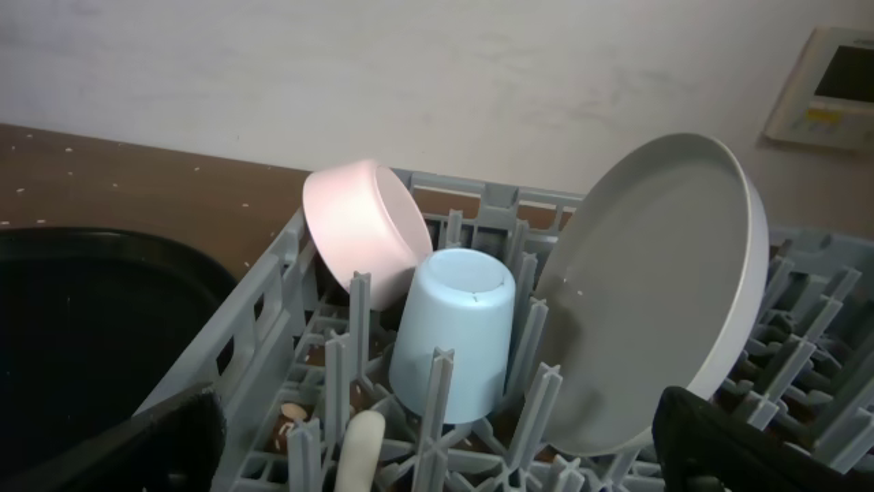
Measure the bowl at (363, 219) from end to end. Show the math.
Physical span ≈ 9.8 cm
Edge pixels: (337, 167), (400, 294)
Apparent span = √((400 − 337)² + (294 − 167)²) = 142 px
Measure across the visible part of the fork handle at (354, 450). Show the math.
Physical span ≈ 2.0 cm
Edge pixels: (341, 448), (379, 456)
Apparent span = √((379 − 341)² + (456 − 448)²) = 39 px
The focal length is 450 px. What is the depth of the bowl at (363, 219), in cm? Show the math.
Depth = focal length × physical span ÷ apparent span = 450 × 9.8 ÷ 142 = 31.1 cm
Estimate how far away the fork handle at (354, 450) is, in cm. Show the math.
Depth = focal length × physical span ÷ apparent span = 450 × 2.0 ÷ 39 = 23.1 cm
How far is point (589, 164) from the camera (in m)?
0.587
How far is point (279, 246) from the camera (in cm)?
28.1
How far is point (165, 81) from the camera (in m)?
0.597
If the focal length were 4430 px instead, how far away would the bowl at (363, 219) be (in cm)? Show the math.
Depth = focal length × physical span ÷ apparent span = 4430 × 9.8 ÷ 142 = 305.7 cm
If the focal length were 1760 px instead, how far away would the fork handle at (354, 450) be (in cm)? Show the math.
Depth = focal length × physical span ÷ apparent span = 1760 × 2.0 ÷ 39 = 90.3 cm
